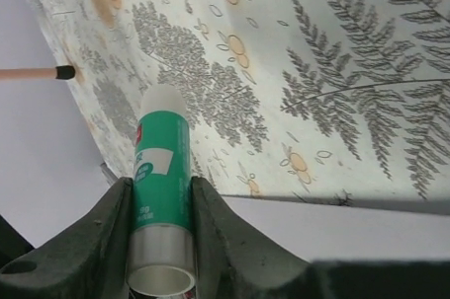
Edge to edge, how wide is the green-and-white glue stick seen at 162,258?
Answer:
Around 17 mm, I'd say.
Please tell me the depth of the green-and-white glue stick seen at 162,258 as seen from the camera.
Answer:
That's 112 mm.
